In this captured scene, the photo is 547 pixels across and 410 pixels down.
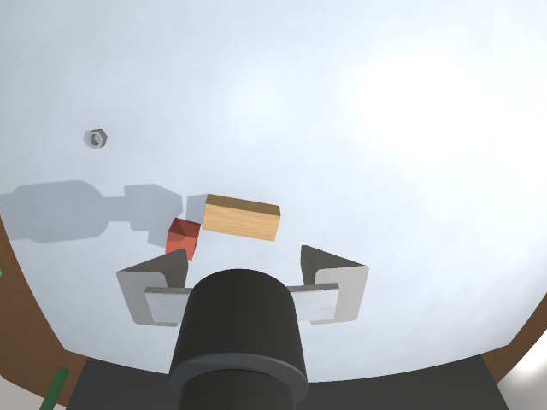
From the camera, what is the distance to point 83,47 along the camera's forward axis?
0.696 ft

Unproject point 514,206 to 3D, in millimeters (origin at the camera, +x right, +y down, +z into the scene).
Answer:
(380, 2, 328)

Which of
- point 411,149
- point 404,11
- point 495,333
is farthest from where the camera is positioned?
point 495,333

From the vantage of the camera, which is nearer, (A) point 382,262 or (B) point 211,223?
(B) point 211,223

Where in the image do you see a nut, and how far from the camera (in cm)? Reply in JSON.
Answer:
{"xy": [93, 141], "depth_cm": 25.5}

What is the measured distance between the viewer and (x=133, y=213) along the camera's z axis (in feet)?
0.991

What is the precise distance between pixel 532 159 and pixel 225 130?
17.28 inches

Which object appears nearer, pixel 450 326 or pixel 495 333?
pixel 450 326

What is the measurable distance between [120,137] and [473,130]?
0.406 m

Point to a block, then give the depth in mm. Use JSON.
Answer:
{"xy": [241, 217], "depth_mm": 283}

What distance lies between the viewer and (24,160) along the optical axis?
25.9 cm

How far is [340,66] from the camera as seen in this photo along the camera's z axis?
243mm

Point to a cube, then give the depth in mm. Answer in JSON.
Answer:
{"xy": [183, 237], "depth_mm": 283}

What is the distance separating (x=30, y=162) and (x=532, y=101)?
68.0cm

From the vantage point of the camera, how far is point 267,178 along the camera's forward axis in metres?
0.292

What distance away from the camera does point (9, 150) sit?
0.250 meters

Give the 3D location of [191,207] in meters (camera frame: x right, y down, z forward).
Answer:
(-0.090, 0.002, 0.303)

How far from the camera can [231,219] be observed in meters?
0.284

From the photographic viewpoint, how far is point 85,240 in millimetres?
317

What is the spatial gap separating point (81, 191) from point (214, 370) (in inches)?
11.79
